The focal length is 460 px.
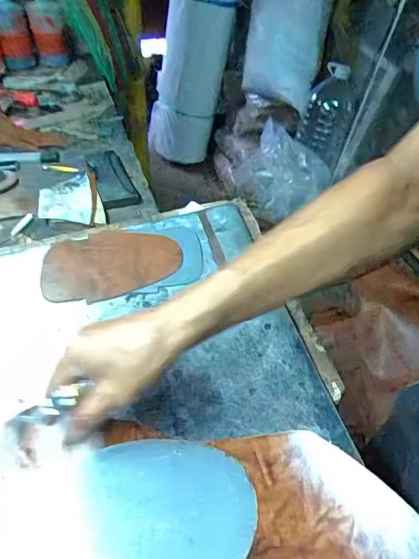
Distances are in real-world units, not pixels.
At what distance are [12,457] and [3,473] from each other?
1.4cm

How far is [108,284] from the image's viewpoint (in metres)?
0.54

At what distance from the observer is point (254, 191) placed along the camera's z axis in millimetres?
1865

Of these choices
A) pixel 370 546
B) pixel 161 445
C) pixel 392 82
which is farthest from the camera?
pixel 392 82

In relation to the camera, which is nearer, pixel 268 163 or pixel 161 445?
pixel 161 445

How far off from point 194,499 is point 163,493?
26mm

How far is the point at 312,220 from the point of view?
373mm

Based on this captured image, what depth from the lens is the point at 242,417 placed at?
0.43 meters

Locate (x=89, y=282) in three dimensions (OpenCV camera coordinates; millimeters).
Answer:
(-139, 4, 542)

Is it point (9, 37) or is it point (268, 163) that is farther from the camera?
point (268, 163)

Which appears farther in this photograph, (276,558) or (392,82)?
(392,82)

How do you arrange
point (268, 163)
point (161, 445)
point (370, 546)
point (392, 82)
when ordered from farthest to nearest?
point (268, 163), point (392, 82), point (161, 445), point (370, 546)

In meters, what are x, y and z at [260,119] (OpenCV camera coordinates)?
(0.224, -0.702, 2.013)

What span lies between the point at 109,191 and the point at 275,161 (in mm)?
1250

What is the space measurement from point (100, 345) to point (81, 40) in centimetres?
93.6

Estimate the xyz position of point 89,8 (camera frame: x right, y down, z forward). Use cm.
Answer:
(-25.7, -58.5, 99.9)

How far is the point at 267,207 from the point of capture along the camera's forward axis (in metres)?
1.77

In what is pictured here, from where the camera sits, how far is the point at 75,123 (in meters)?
0.90

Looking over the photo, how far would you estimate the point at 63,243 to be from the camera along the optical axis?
1.916 ft

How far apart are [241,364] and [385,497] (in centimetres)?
17.3

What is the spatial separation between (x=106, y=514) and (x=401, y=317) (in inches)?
50.00

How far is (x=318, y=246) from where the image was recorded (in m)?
0.37

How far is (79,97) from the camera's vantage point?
96.9 cm
